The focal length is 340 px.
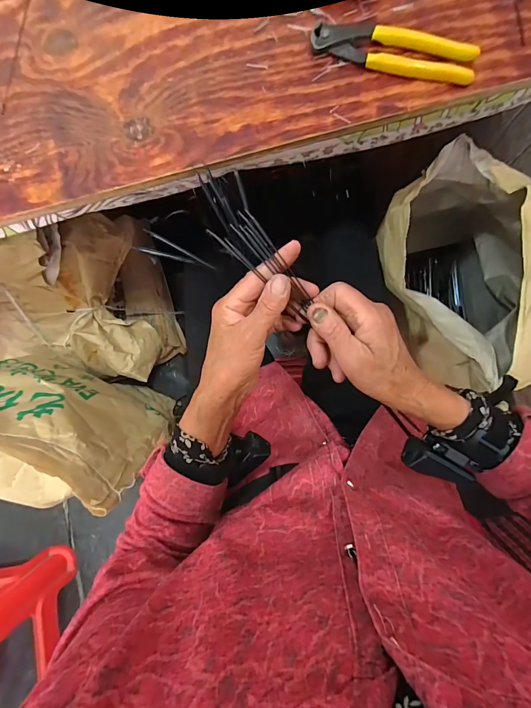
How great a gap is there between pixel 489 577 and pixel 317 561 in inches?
4.74

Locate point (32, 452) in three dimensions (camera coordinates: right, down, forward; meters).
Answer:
(-0.328, 0.140, 0.486)

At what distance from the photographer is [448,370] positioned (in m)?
0.70

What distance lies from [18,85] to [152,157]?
186 mm

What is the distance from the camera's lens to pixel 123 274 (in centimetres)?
94.9

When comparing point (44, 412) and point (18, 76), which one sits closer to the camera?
point (18, 76)

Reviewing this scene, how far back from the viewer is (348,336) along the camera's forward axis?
0.979 feet

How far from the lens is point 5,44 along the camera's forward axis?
0.40 meters

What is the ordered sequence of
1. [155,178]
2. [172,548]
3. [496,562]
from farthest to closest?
1. [155,178]
2. [172,548]
3. [496,562]

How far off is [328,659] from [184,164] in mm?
433

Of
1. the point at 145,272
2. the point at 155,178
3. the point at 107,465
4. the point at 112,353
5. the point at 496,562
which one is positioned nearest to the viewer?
the point at 496,562

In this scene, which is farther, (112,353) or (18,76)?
(112,353)

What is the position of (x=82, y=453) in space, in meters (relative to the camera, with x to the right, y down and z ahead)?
(-0.288, 0.157, 0.542)

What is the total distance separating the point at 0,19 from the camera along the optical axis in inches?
15.70

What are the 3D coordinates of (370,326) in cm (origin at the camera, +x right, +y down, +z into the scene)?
(8.9, -2.4, 29.2)

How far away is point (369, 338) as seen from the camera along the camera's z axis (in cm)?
29.3

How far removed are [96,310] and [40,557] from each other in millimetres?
834

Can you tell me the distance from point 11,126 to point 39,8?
0.14m

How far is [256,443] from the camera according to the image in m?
0.38

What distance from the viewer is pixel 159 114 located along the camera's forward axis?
14.78 inches

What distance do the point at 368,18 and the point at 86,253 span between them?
0.62m

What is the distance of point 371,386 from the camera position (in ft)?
0.99

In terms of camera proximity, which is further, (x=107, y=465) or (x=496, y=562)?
(x=107, y=465)
